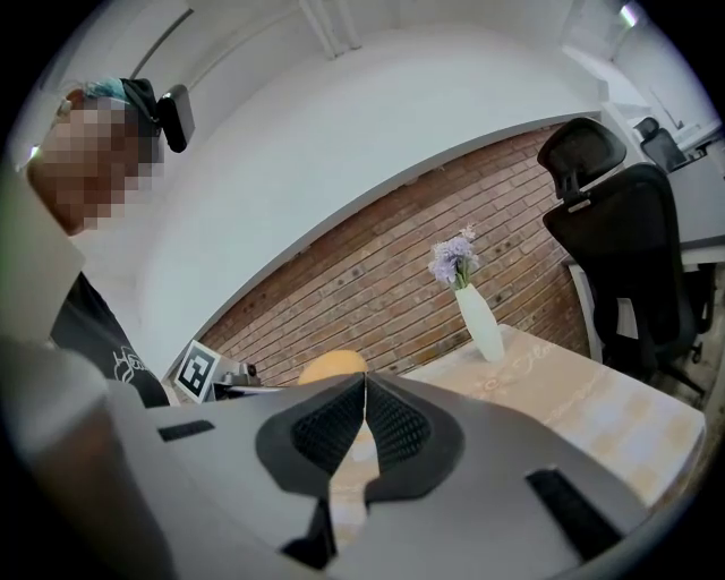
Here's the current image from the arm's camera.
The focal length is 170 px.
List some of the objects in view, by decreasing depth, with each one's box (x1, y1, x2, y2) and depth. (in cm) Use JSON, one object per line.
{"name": "white vase", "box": [455, 284, 504, 362], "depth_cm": 37.3}
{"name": "purple flower", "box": [428, 225, 479, 289], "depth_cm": 37.1}
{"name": "yellow round object", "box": [298, 350, 368, 385], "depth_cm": 18.7}

